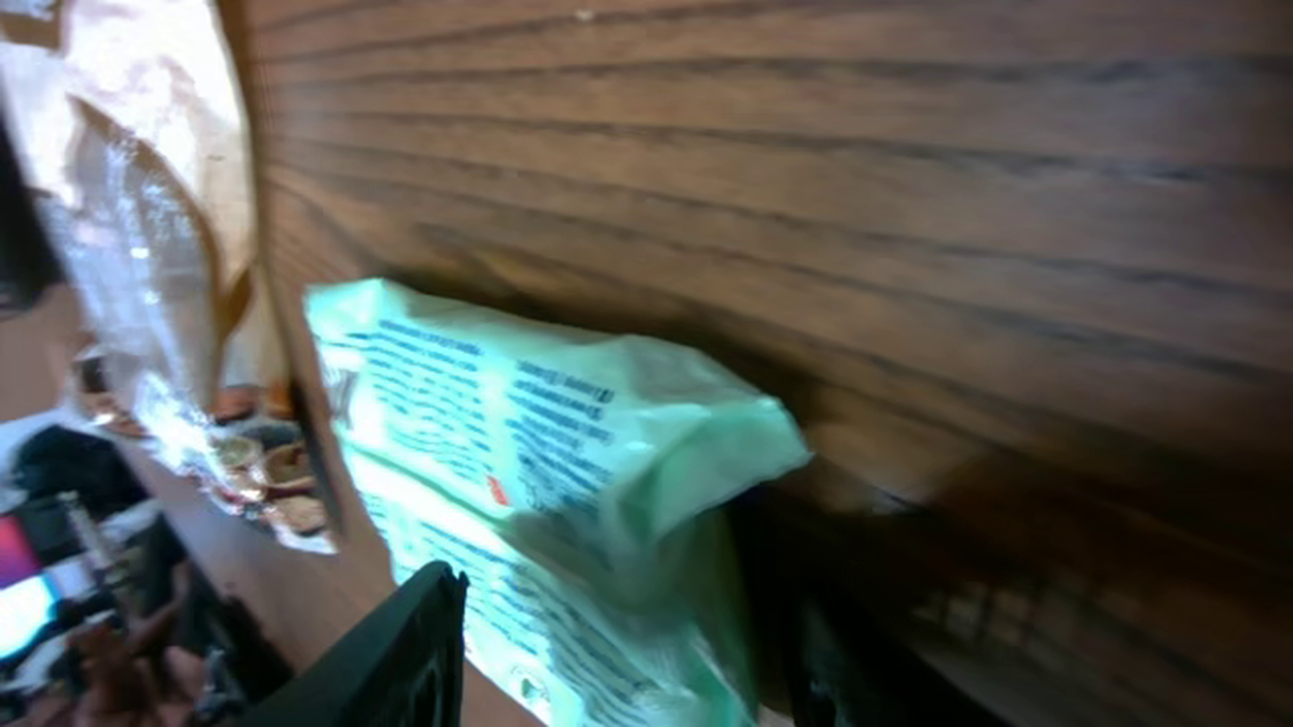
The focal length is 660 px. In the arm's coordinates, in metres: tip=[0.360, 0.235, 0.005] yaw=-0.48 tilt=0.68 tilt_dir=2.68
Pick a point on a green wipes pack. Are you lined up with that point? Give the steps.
Green wipes pack: at (550, 443)
Going straight down, the gripper lands at: (639, 600)
Gap right in the image ≈ -0.014 m
Gap up in the image ≈ 0.022 m
Image right, in the arm's axes = (cos(yaw), sin(yaw)) = (cos(-0.48), sin(-0.48)) = (0.887, -0.462)
Image up, in the arm's axes = (-sin(yaw), cos(yaw)) = (0.462, 0.887)
Move = gap right · image right + gap up · image up = -0.014 · (0.887, -0.462) + 0.022 · (0.462, 0.887) = (-0.002, 0.026) m
Goal = tip + move = (0.360, 0.235) + (-0.002, 0.026) = (0.358, 0.261) m
Length of the move = √((-0.002)² + 0.026²) = 0.026 m
Lined up (within 0.02 m)? 0.026 ≥ 0.02, so no
